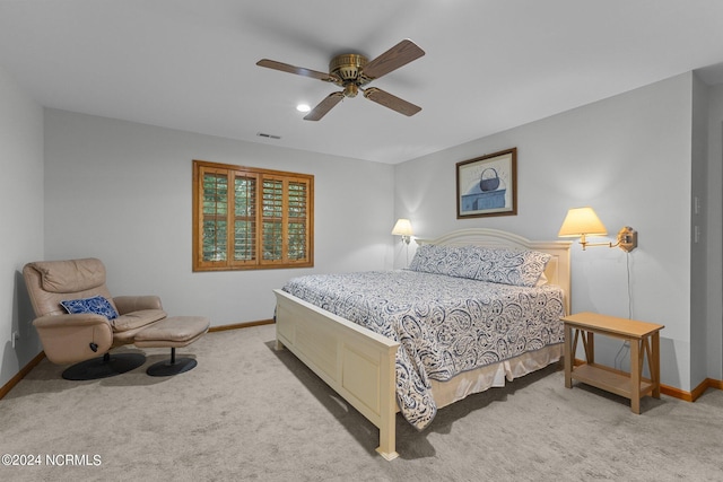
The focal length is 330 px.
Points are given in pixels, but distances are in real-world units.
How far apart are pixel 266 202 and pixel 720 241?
474 cm

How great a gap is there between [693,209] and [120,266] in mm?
5490

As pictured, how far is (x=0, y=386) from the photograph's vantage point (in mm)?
2539

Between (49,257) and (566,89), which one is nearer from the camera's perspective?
(566,89)

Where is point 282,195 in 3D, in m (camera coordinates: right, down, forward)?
(-1.13, -0.65, 4.82)

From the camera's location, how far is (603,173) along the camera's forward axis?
311 cm

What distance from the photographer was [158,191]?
4.00m

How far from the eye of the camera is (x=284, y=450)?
195 cm

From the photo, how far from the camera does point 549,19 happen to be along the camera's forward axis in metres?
2.00

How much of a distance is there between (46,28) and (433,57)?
254 centimetres

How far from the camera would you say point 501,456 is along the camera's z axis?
190cm

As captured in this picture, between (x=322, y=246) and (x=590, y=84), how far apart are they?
148 inches

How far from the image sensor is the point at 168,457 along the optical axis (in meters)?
1.88

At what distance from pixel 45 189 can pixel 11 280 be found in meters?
1.14

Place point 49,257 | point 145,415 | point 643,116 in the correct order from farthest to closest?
point 49,257
point 643,116
point 145,415

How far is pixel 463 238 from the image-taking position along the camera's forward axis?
4484mm

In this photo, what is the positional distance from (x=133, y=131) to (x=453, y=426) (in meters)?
4.40

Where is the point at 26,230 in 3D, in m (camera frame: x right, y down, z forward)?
(-3.04, -0.09, 3.03)

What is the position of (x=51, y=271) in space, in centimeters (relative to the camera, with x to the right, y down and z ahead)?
(-272, 27, 293)

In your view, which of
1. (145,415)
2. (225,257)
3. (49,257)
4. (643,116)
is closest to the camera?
(145,415)

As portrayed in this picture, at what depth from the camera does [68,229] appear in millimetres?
3539

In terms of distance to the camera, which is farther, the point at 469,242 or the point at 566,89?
the point at 469,242

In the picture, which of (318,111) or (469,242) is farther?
(469,242)
